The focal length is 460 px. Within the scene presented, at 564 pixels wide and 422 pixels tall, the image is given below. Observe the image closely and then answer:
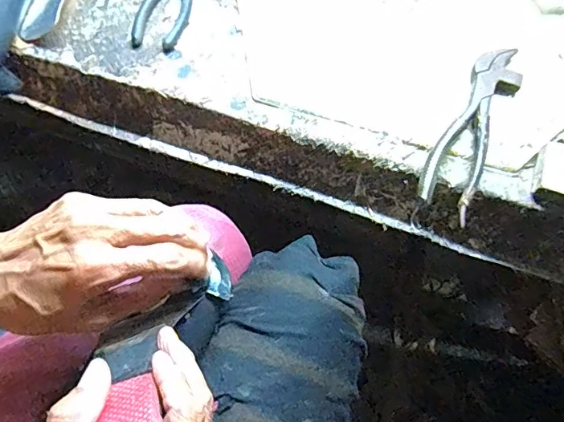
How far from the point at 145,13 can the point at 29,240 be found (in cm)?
28.5

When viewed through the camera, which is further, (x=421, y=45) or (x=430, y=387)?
(x=430, y=387)

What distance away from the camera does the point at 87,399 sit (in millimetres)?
250

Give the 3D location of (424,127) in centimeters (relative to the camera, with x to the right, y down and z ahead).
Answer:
(12.8, -7.5, 41.4)

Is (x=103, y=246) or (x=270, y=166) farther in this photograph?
(x=270, y=166)

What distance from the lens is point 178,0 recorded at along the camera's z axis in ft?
1.605

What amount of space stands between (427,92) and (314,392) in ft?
0.927

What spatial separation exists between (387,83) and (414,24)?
8.0cm

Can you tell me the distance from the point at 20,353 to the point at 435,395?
69.3cm

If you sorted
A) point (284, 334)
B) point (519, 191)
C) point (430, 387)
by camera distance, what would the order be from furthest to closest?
point (430, 387) > point (519, 191) > point (284, 334)

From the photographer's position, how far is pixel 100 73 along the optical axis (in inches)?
17.74

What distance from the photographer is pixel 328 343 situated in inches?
14.37

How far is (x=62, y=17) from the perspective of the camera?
47.4 centimetres

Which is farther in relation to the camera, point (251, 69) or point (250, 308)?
point (251, 69)

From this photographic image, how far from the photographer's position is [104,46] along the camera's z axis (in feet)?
1.516

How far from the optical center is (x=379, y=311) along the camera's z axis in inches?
36.41

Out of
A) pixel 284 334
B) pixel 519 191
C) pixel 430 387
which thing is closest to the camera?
pixel 284 334

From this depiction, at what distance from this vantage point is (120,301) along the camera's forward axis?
0.322 m

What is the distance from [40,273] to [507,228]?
14.78 inches

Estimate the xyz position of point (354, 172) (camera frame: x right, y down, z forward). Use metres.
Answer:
(0.068, -0.037, 0.434)

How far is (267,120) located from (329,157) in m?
0.068

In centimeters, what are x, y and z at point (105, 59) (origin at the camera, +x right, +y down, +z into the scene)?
(-17.4, -14.9, 45.6)

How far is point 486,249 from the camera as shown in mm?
435
